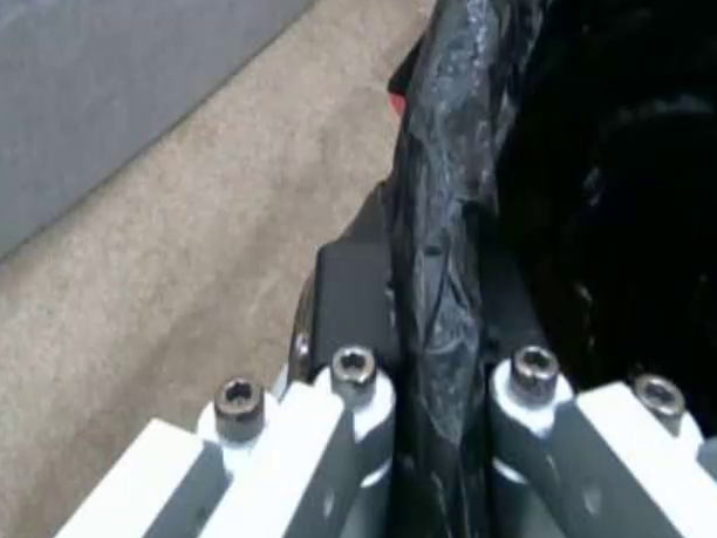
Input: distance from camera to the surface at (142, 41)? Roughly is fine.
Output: 53 cm or so.
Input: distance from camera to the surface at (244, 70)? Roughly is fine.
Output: 71 cm or so.
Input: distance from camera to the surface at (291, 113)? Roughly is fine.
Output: 69 cm or so.
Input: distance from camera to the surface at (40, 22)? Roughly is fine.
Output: 42 cm or so.
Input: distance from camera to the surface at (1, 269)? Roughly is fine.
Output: 49 cm or so.
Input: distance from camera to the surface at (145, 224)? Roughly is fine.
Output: 56 cm or so.
